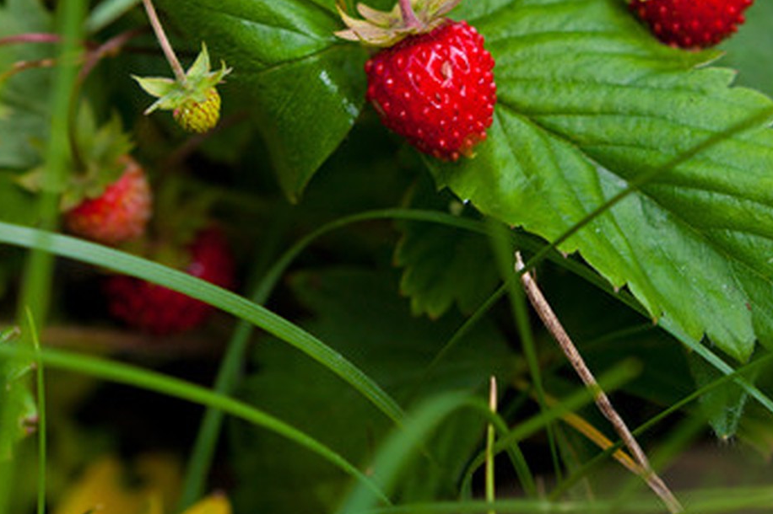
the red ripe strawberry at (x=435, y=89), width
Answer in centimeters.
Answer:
1.1
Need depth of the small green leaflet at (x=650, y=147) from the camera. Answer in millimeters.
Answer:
149
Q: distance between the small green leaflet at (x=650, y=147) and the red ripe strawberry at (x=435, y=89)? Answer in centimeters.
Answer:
2.0
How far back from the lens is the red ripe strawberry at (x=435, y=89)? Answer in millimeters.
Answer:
143
